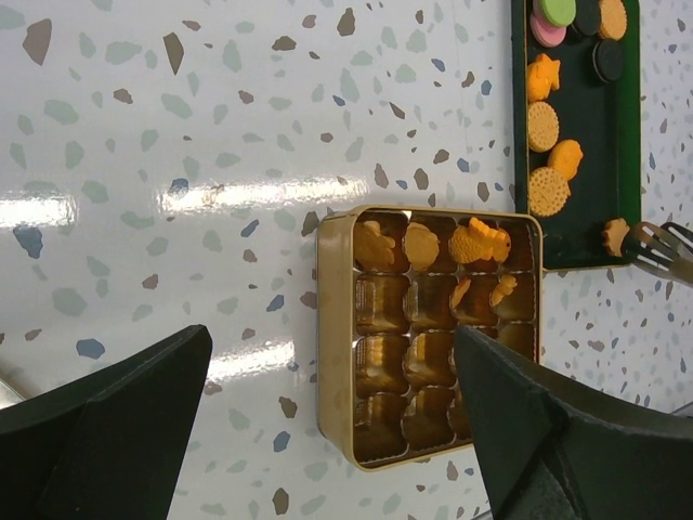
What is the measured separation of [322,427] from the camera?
31.8 cm

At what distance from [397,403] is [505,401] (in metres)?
0.22

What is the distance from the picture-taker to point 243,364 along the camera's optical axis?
30.0 cm

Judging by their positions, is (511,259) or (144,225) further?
(511,259)

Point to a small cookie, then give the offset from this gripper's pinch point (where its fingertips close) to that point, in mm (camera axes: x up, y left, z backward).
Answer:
(616, 232), offset (59, -298, -313)

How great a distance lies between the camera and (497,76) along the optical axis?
404 mm

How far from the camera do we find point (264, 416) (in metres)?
0.31

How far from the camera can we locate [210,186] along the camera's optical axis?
0.948 feet

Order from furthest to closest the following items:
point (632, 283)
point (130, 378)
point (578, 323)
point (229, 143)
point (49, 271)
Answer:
point (632, 283) > point (578, 323) > point (229, 143) > point (49, 271) > point (130, 378)

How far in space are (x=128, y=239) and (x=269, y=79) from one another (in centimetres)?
14.9

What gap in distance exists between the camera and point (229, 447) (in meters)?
0.30

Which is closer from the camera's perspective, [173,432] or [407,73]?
[173,432]

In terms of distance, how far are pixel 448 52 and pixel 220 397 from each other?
346 mm

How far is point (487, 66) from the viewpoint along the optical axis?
0.40 m

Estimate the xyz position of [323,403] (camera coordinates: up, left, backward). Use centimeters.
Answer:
(-10.4, 2.3, -31.5)

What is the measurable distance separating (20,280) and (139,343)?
75mm

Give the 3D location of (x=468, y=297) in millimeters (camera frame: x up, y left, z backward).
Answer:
(-28, -97, -355)

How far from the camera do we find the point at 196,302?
0.29 metres
